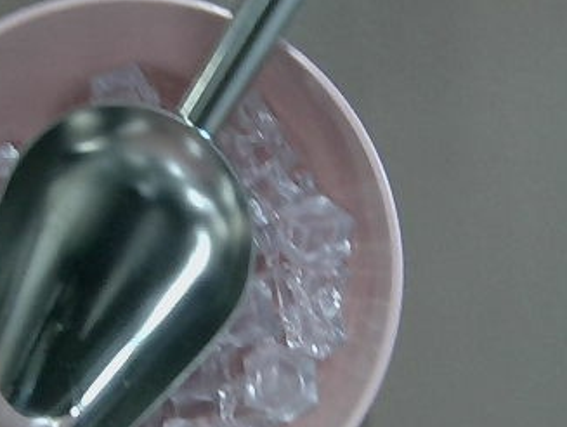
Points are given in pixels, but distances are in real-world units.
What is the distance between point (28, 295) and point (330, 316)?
121 millimetres

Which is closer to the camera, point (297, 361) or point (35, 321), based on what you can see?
point (35, 321)

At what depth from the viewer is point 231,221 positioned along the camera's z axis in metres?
0.282

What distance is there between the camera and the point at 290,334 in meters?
0.330

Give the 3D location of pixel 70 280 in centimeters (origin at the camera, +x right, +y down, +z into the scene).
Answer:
(-7.7, 2.4, 28.4)

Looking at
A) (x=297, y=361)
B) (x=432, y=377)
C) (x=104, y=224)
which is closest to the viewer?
(x=104, y=224)

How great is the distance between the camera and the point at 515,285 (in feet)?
1.277

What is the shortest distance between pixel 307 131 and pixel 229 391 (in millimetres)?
111

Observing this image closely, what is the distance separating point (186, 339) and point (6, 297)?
70 mm

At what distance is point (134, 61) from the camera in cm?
33.2

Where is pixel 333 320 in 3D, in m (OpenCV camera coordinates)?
(0.020, 0.044, 0.329)

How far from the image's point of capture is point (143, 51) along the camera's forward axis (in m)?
0.327

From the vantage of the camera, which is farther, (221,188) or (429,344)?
(429,344)

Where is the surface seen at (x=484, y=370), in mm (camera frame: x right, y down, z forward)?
(93, 74, 381)

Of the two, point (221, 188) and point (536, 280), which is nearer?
point (221, 188)

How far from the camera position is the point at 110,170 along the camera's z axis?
0.917 feet

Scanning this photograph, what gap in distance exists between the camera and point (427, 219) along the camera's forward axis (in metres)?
0.392

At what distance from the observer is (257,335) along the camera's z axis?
1.086ft

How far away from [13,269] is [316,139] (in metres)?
0.129

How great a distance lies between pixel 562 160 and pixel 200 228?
0.668ft

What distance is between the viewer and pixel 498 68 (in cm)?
40.6

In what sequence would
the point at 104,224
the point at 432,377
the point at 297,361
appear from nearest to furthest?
the point at 104,224 < the point at 297,361 < the point at 432,377

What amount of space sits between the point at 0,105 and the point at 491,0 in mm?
240
